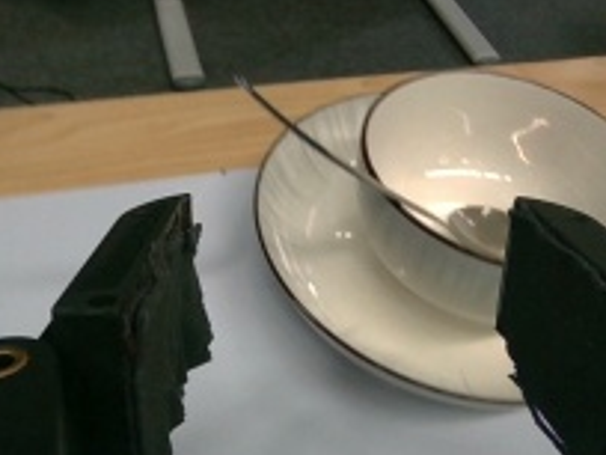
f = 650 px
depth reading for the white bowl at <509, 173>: 28.9 centimetres.
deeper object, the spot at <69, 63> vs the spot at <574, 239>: The spot at <69, 63>.
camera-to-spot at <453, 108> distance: 28.4 centimetres.
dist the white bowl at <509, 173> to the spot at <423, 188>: 3.9 centimetres.
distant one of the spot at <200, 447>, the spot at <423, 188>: The spot at <423, 188>.
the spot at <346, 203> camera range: 30.8 centimetres.
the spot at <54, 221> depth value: 29.4 centimetres.
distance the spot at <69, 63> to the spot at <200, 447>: 137.0 centimetres.
